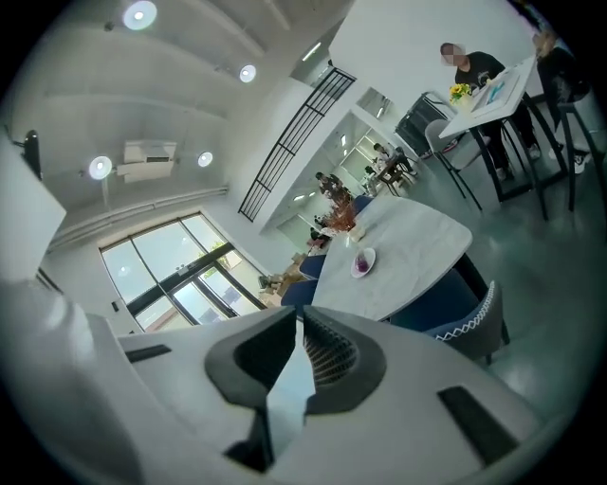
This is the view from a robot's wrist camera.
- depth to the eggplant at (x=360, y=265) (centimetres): 51.1
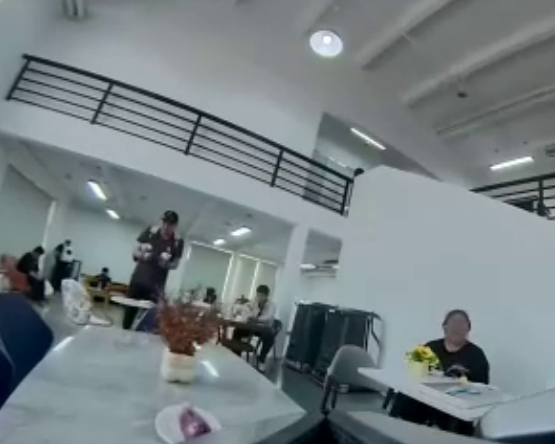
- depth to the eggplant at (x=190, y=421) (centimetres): 42.8
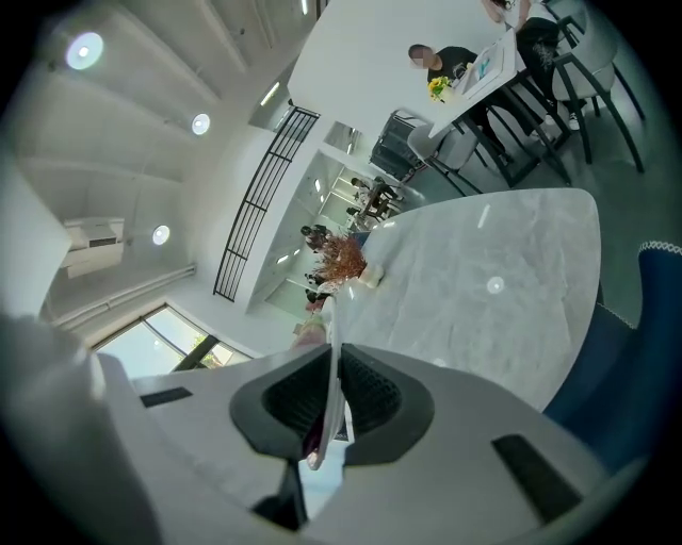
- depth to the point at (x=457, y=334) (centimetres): 22.1
